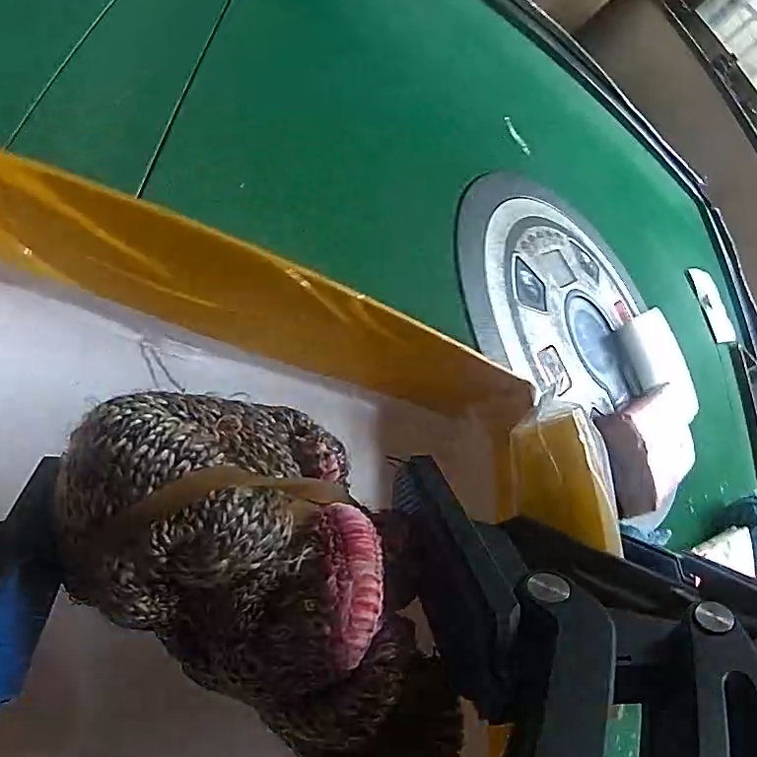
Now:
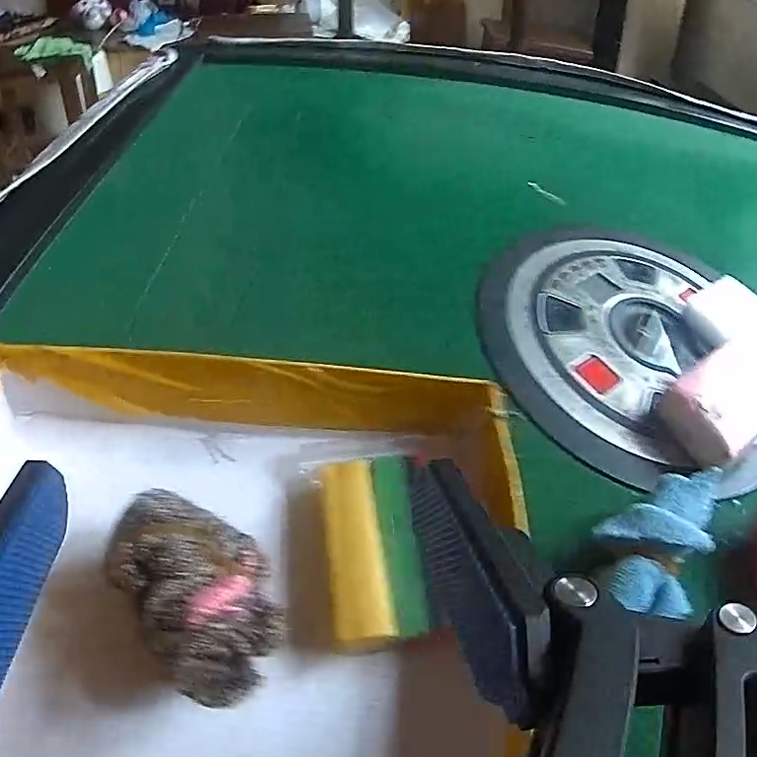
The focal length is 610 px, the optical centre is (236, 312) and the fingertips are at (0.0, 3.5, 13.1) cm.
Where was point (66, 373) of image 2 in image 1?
out of view
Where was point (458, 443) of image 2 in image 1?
[465, 433]
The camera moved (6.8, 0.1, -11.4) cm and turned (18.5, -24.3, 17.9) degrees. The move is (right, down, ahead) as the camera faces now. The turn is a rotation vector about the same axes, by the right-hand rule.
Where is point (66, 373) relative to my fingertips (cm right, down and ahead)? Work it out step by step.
Match in image 1: out of view, so can't triangulate
Depth by eye ≈ 26.2 cm
Right of the camera ≈ -7.5 cm
Down from the camera ≈ 2.7 cm
Offset = (right, down, depth) - fingertips = (-7.5, 2.7, 26.2) - (0.0, 3.5, 13.1) = (-7.5, -0.8, 13.1) cm
Between the fingers? no
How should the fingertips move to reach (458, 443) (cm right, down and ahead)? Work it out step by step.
Match in image 1: (465, 433)
Lens distortion: noticeable, but triangulation still works here
With the camera's turn undone = (465, 433) rotated by (-18.5, 24.3, -17.9) degrees = (992, 574)
Parallax in x = 992 - 458 = 534 px
Pixels from centre = 992 - 236 = 756 px
Depth = (focal length × move right - pixels from centre × move ahead) / parallax = (610 × 6.8 - 756 × (-11.4)) / 534 = (4148 - (-8618.4)) / 534 = 12766.4 / 534 = 23.9 cm
Right of the camera ≈ 9.3 cm
Down from the camera ≈ 5.5 cm
Offset = (right, down, depth) - fingertips = (9.3, 5.5, 23.9) - (0.0, 3.5, 13.1) = (9.3, 2.0, 10.8) cm
Between the fingers? no
